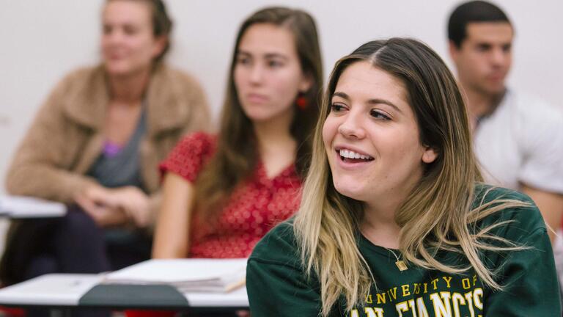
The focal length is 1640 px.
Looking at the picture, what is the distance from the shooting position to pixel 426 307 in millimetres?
3186

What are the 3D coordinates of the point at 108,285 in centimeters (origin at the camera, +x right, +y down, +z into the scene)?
(-41, 30, 387)

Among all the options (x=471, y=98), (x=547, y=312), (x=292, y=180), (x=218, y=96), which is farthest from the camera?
(x=218, y=96)

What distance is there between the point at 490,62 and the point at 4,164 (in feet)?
9.62

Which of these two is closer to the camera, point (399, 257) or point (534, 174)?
point (399, 257)

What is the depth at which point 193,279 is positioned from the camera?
376cm

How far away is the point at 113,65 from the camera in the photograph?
686 centimetres

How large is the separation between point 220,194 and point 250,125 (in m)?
0.40

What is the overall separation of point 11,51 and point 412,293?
205 inches

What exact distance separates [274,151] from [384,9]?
237 cm

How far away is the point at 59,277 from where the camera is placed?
4434 mm

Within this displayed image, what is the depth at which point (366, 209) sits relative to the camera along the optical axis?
140 inches

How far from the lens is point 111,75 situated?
6.97 meters

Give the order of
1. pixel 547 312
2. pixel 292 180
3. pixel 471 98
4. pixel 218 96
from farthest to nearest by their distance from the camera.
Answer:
pixel 218 96, pixel 471 98, pixel 292 180, pixel 547 312

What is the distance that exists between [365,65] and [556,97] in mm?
4246

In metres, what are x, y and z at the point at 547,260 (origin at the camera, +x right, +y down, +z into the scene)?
(0.53, 0.20, 3.23)

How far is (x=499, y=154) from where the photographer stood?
5918 millimetres

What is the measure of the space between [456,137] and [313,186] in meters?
0.33

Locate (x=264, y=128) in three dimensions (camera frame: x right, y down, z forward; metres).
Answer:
(-0.06, -0.10, 5.40)

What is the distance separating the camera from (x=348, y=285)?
3164mm

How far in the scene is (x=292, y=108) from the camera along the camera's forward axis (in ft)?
18.0

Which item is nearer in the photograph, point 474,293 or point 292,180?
point 474,293

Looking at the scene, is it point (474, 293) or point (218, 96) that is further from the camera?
point (218, 96)
